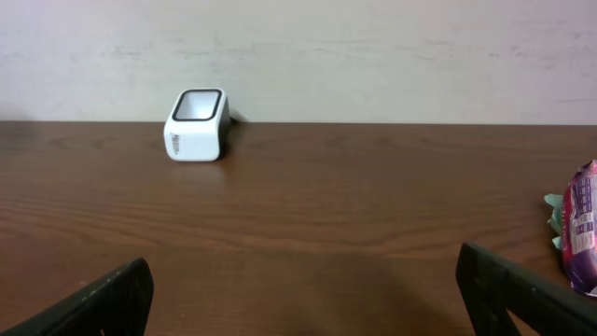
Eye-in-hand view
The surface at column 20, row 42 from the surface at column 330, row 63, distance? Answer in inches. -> roughly 22.8 inches
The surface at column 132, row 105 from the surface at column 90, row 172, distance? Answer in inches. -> roughly 7.4 inches
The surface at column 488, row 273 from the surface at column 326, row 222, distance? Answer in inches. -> roughly 11.3 inches
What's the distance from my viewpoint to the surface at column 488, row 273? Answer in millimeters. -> Roughly 81 millimeters.
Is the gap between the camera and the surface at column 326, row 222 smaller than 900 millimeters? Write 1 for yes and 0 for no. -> 1
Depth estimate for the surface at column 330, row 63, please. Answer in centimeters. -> Looks like 54.3 centimeters.
